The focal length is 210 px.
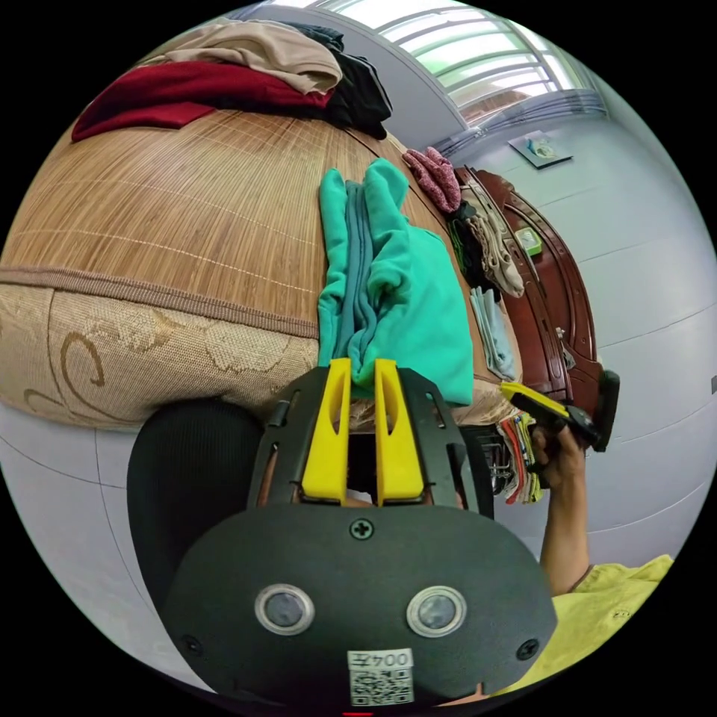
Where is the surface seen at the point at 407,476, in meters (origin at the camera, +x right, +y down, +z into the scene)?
(0.016, 0.038, 0.065)

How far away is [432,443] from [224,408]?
0.505 feet

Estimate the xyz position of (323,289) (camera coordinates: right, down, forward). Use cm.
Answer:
(-3.5, -7.2, 19.3)

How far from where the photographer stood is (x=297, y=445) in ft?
0.238

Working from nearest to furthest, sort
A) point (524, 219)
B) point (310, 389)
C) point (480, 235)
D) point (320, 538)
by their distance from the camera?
point (320, 538), point (310, 389), point (480, 235), point (524, 219)

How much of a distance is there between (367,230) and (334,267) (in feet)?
0.219

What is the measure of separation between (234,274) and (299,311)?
0.067 metres

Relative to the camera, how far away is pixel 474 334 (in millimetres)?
626

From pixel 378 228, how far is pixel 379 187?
6.6 centimetres

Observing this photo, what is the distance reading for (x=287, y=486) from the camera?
0.195 ft

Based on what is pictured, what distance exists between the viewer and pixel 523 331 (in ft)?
3.032

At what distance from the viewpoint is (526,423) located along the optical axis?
0.679 meters

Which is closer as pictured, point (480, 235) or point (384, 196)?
point (384, 196)

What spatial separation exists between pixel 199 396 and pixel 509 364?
0.958 metres

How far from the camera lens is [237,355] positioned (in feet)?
0.466

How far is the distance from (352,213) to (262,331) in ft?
0.628

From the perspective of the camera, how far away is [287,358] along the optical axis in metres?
0.171

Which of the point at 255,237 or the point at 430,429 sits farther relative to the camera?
the point at 255,237

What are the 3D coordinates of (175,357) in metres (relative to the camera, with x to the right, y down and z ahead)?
(-0.126, -0.005, 0.111)

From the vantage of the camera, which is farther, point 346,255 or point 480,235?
point 480,235

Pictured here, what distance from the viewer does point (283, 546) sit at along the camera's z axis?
40 millimetres

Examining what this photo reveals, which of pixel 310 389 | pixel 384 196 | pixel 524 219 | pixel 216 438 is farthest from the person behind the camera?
pixel 524 219

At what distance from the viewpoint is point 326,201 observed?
227 millimetres
